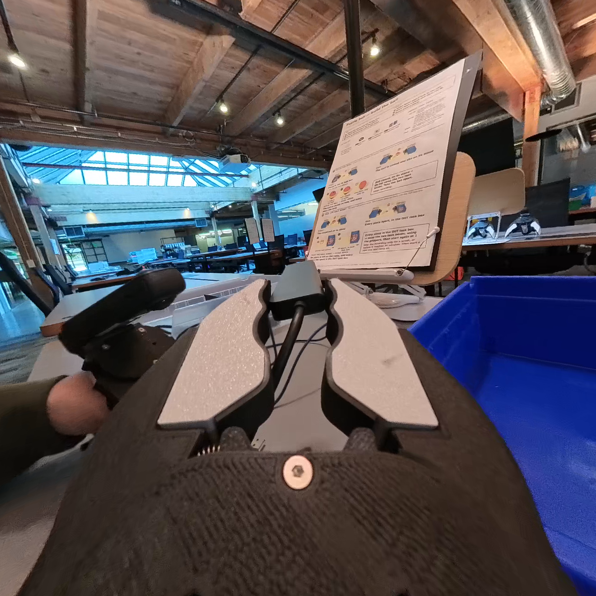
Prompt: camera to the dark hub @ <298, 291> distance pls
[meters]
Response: It's 0.123 meters away.

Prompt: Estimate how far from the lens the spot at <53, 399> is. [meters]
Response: 0.213 meters or so.

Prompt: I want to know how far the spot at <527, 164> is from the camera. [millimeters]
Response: Roughly 4354 millimeters.

